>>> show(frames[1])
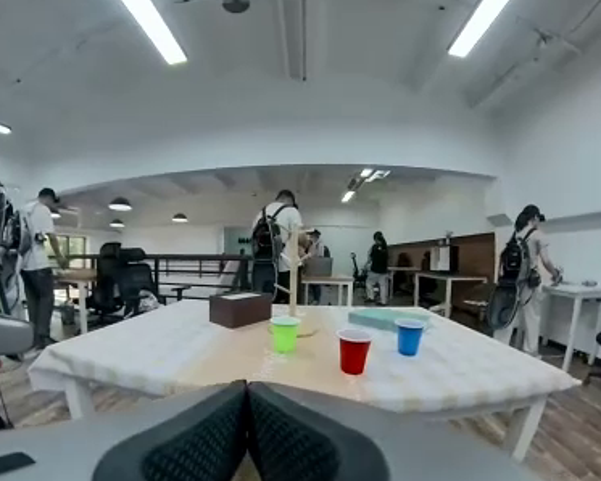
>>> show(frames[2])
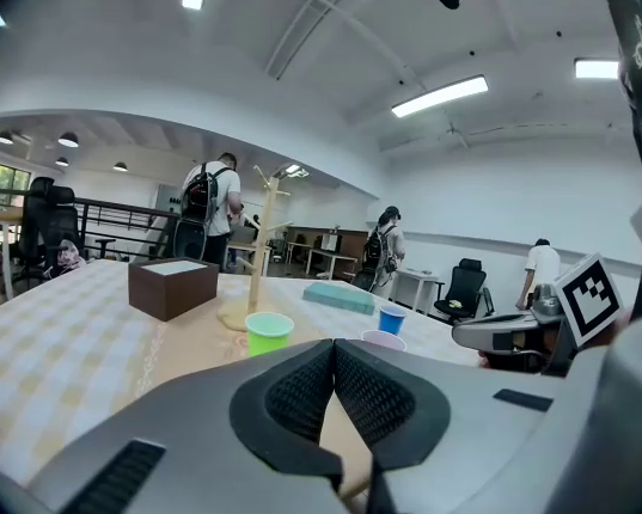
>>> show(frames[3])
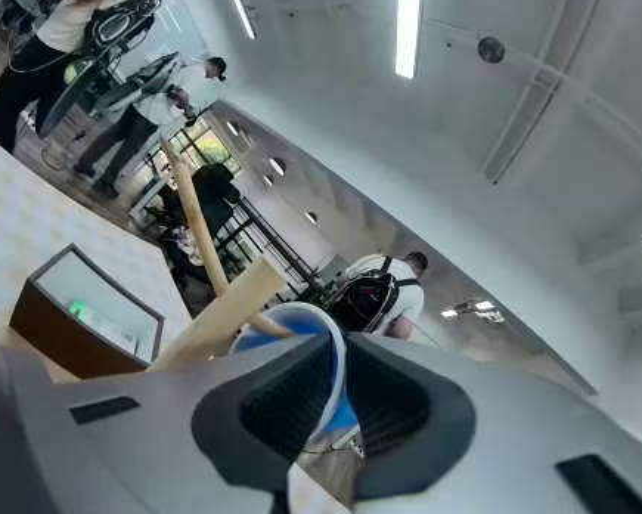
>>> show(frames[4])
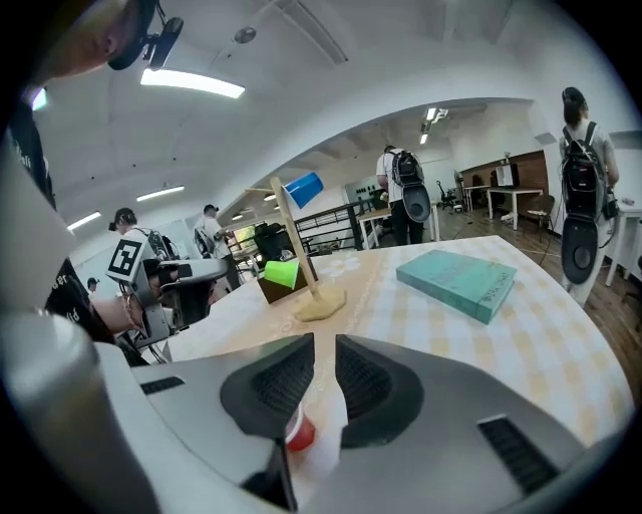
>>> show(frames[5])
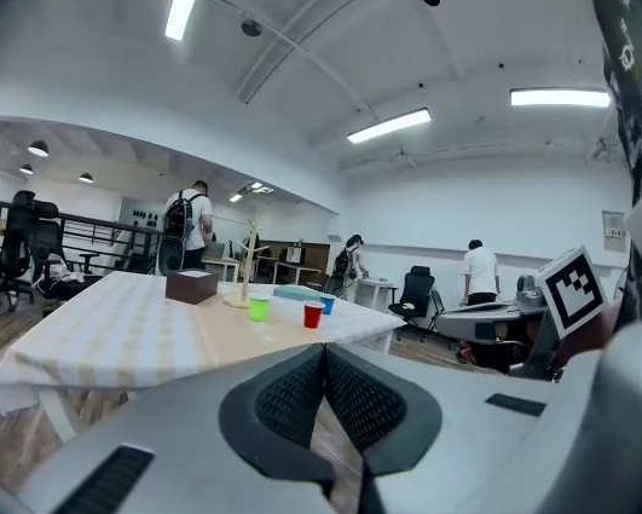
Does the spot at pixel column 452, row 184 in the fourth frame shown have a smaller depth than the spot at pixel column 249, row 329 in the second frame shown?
no
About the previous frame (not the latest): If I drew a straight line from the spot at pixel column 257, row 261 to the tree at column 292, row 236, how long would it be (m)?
approximately 2.73 metres
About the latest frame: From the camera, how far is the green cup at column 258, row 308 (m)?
approximately 0.56 metres
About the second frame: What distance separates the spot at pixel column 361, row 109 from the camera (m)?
approximately 2.62 metres
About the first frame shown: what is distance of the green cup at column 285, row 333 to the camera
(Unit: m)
approximately 0.56 metres
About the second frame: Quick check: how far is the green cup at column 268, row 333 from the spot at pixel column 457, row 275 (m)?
approximately 3.01 metres
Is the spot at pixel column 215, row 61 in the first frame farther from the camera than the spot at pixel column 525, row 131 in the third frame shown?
yes
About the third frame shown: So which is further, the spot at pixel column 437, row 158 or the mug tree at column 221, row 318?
the spot at pixel column 437, row 158
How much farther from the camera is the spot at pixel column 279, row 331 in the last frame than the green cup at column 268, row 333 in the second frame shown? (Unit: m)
0.26 metres
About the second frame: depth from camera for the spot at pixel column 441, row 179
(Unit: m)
approximately 2.71 metres
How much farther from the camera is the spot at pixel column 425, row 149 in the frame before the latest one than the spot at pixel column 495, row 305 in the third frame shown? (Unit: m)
1.67 metres
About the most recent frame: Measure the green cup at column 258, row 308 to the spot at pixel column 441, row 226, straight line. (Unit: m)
approximately 3.29 metres
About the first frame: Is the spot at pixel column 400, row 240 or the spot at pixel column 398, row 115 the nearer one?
the spot at pixel column 398, row 115
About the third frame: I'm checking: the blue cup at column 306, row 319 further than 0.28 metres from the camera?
no
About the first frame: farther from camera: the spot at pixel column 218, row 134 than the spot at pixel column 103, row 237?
no
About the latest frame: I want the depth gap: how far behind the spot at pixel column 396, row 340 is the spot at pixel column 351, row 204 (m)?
approximately 1.62 metres
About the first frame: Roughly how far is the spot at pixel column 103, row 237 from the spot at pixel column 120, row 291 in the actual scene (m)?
approximately 3.88 metres
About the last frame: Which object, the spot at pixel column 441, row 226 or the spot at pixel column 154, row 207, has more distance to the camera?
the spot at pixel column 154, row 207
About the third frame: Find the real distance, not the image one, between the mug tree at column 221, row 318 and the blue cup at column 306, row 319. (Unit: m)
approximately 0.05 metres
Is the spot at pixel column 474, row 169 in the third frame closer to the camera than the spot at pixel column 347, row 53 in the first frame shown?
yes
